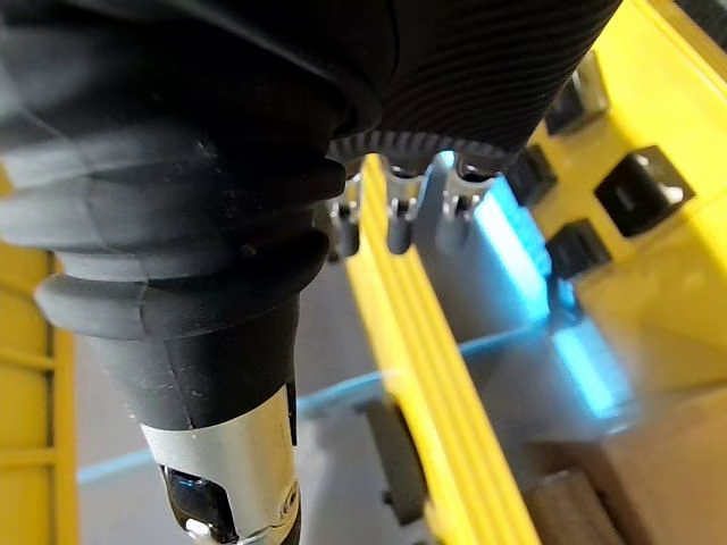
Range to pixel (500, 478), in millimetres? Number only. -> 330
Can you tell how far pixel (448, 400) is from the camera, in millimetres? Number only. -> 342
How far does the camera sit from pixel (509, 52), in millimetres? Number only. -> 71
